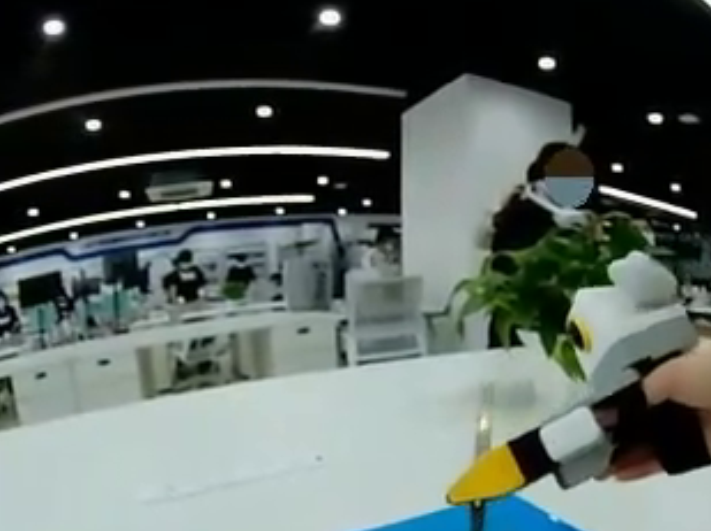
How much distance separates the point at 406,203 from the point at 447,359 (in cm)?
301.3

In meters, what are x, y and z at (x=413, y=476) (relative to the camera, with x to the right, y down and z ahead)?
(0.062, 0.238, 0.507)

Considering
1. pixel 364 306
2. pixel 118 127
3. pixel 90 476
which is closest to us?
pixel 90 476

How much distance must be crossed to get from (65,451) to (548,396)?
885mm

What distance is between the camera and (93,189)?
200.35 inches

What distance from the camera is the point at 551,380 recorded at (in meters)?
0.941

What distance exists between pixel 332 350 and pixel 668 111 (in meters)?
3.396

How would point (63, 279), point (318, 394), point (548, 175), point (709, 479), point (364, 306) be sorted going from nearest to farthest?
point (709, 479) < point (318, 394) < point (548, 175) < point (364, 306) < point (63, 279)

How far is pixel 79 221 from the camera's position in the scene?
507.0 cm

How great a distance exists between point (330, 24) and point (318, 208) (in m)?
2.649

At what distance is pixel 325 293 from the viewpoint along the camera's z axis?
12.070ft

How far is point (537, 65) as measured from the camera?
10.897 ft

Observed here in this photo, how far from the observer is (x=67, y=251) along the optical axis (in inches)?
196.07

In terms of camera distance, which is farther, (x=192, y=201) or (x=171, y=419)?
(x=192, y=201)

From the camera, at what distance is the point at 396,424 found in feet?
2.349

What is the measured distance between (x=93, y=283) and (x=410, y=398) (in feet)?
16.904

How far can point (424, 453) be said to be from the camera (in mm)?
576

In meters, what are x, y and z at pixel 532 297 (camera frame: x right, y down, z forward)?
(0.279, 0.044, 0.737)

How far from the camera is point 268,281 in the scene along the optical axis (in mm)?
5291

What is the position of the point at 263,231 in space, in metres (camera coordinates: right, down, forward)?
(-1.017, -0.419, 5.354)

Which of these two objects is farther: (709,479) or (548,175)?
(548,175)

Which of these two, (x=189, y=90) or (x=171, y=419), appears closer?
(x=171, y=419)

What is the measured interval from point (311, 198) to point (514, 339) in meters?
4.787
